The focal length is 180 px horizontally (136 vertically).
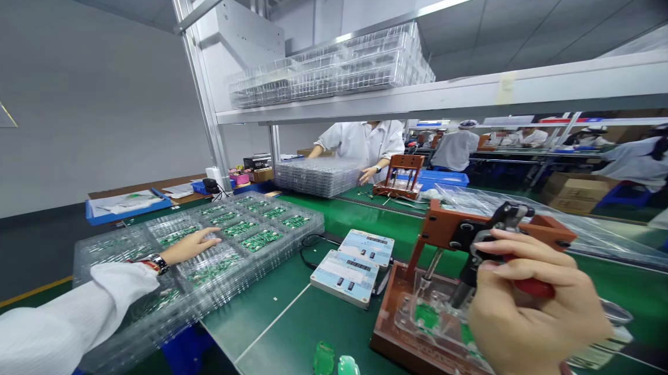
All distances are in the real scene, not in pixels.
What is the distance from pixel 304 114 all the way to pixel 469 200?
90.3cm

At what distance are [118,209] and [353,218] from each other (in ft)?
4.571

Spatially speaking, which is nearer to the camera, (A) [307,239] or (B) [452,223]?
(B) [452,223]

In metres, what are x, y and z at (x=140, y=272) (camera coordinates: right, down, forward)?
(-0.301, 0.179, 0.227)

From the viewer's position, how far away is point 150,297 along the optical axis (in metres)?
0.263

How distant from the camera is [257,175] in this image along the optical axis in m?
1.098

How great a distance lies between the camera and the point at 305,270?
444mm

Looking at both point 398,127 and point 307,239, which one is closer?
point 307,239

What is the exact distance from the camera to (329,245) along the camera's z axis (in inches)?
21.36

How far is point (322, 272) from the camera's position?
399mm

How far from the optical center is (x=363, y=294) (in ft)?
1.184

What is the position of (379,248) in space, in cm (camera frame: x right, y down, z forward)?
(10.7, 20.8, 49.9)

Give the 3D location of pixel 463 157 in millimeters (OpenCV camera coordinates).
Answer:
(2243, -722, 3827)

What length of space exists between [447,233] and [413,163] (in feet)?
2.424

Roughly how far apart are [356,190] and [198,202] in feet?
2.771

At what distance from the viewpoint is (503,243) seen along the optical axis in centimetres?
18.4

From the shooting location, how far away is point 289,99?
17.63 inches

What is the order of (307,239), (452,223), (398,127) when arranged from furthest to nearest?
(398,127) → (307,239) → (452,223)

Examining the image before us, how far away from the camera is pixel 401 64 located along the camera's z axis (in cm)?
33.6

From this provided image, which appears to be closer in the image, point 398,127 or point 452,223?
point 452,223

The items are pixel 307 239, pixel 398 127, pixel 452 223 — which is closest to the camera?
pixel 452 223

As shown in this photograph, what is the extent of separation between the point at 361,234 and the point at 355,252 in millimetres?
83

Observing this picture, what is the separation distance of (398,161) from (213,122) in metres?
0.860
